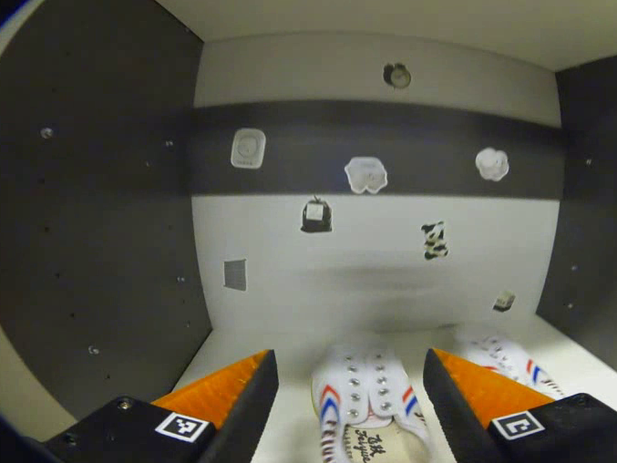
Need depth of pixel (565, 166) from the camera.
33.8 centimetres
Is pixel (390, 319) less than 90 centimetres away from where the picture was taken?
yes
Who's closer to the camera, pixel (441, 156) or pixel (200, 404)?
pixel (200, 404)
Let me know the depth of pixel (325, 148).
37.9 centimetres
distance from camera to pixel (397, 170)?
37.9 centimetres
Camera distance of pixel (407, 250)?
41.3 centimetres
What distance separates pixel (565, 166) from pixel (200, 404)?
57.0 centimetres
